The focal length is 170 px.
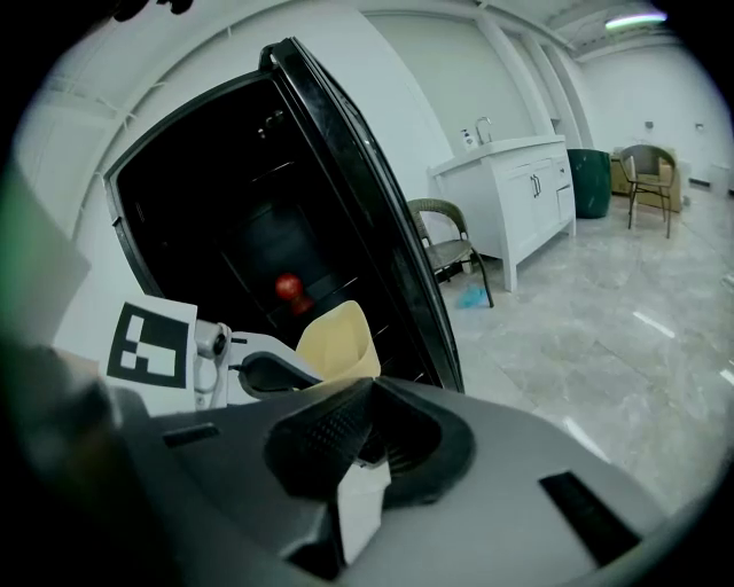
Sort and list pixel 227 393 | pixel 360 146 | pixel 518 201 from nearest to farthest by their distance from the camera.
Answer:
pixel 227 393
pixel 360 146
pixel 518 201

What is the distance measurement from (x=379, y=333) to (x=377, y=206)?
0.296m

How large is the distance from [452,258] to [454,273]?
67.4 cm

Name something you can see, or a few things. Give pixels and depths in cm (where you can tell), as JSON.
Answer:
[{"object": "container", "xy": [337, 337]}, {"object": "wicker chair", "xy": [442, 235], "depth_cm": 111.1}]

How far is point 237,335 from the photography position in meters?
0.148

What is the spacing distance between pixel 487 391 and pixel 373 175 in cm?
76.8

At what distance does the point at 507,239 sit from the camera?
720 mm

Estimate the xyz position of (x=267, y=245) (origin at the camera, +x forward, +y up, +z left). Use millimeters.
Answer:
(465, 137, 307)

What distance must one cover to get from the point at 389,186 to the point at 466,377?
0.751 metres

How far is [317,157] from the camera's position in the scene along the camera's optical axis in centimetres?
21.8

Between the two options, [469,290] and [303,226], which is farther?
[469,290]

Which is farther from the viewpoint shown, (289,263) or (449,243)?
(449,243)

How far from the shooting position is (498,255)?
846 mm

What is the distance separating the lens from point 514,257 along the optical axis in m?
0.769

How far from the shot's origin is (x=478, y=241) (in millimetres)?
948

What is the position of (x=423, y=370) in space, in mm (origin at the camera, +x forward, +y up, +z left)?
(441, -219, -147)

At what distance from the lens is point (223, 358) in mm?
117

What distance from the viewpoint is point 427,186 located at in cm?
97.3
